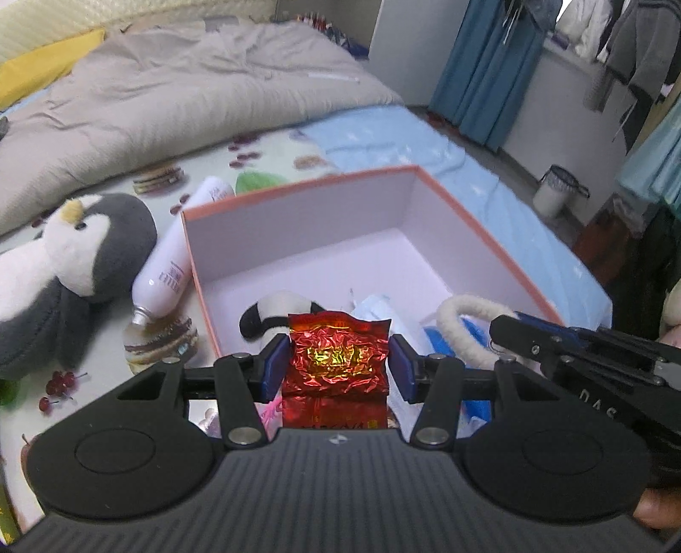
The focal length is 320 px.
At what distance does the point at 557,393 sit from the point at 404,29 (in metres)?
2.045

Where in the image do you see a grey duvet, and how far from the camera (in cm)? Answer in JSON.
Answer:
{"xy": [171, 98], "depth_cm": 47.7}

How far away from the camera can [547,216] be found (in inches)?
66.94

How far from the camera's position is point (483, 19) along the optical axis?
147.8 cm

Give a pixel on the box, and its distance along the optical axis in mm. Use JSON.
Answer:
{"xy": [430, 188], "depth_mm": 395}

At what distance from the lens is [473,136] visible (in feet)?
6.559

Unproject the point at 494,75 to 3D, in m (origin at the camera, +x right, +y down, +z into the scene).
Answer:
(1.019, -1.255, 1.635)

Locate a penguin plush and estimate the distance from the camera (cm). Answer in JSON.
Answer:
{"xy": [73, 264], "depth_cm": 24.6}

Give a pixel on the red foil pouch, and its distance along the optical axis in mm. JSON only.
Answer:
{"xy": [339, 362], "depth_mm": 141}

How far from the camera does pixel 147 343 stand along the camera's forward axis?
0.309 meters

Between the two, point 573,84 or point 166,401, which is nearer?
point 166,401

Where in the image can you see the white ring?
[461, 309]

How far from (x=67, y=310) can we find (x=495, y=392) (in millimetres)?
379

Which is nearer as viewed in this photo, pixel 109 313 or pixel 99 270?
pixel 99 270

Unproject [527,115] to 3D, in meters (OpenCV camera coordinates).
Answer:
(1.287, -1.038, 1.725)

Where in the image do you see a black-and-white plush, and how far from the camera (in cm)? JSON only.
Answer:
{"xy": [277, 313], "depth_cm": 30.5}

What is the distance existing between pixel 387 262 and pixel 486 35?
2.092m

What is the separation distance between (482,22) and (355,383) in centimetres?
236.8

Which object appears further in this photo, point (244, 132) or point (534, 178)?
point (534, 178)

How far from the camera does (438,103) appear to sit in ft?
6.894

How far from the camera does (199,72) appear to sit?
62.3 cm

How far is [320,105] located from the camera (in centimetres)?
65.8

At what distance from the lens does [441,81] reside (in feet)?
6.441
